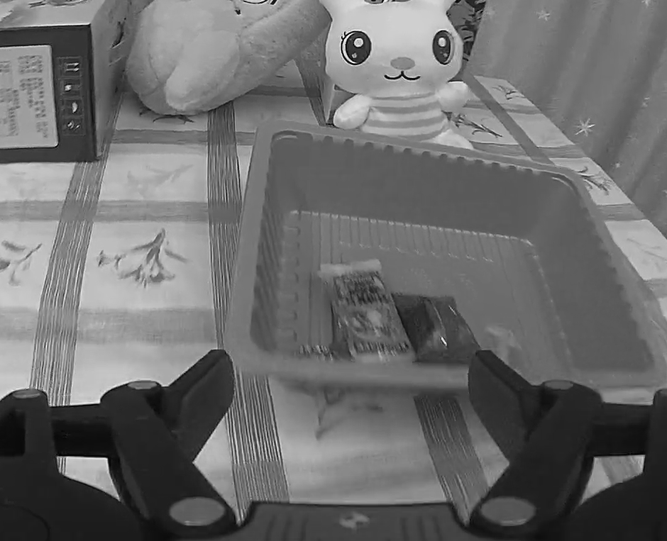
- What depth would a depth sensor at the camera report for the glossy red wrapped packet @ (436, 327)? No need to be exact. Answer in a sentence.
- Its depth is about 32 cm.
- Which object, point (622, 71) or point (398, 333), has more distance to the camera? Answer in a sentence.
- My answer is point (622, 71).
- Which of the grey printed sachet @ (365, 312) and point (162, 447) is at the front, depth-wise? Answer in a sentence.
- I'd say point (162, 447).
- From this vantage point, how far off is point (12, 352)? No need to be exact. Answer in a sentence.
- Its depth is about 28 cm.
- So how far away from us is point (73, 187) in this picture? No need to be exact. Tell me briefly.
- Somewhere near 39 cm.
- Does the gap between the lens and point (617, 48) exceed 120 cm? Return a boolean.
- false
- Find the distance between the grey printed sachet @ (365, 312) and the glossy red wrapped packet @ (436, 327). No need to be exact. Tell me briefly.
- Approximately 5 cm.
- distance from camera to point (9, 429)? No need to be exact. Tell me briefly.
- Somewhere near 8 cm.
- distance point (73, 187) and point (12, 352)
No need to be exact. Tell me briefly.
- Best guess: 16 cm.
